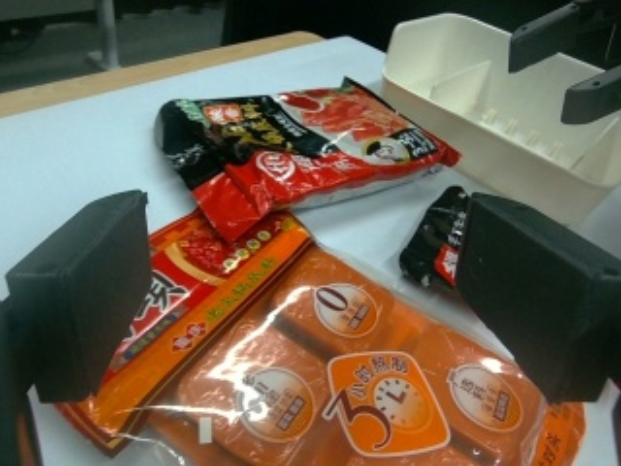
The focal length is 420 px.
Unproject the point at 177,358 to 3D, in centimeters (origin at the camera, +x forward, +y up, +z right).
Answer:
(19.4, -5.9, -6.3)

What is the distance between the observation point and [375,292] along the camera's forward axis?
0.25 metres

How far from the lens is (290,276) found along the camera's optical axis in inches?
9.60

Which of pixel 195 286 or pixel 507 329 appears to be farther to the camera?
pixel 195 286

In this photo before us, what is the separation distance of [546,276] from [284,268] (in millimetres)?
180

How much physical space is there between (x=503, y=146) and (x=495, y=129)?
0.14 metres

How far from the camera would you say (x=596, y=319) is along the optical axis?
2.89 inches

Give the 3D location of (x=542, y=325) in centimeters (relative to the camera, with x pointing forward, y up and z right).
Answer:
(8.2, -1.7, 4.3)

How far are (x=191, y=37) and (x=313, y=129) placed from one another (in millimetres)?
2149

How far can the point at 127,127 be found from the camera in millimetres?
346

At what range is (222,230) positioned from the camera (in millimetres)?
258

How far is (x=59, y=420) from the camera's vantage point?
176 millimetres

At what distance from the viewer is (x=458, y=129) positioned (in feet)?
1.26

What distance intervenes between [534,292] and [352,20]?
4.507 ft

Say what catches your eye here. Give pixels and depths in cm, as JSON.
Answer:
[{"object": "large orange packet", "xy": [354, 389], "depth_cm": 19.9}, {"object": "red-and-black packet", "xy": [305, 146], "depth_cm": 33.9}, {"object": "white divided bin", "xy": [491, 107], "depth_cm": 48.7}]

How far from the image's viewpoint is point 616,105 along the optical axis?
0.23 metres

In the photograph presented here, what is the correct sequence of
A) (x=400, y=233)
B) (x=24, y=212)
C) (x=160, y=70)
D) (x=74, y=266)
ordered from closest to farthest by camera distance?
(x=74, y=266), (x=24, y=212), (x=400, y=233), (x=160, y=70)

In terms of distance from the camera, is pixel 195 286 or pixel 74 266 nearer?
pixel 74 266
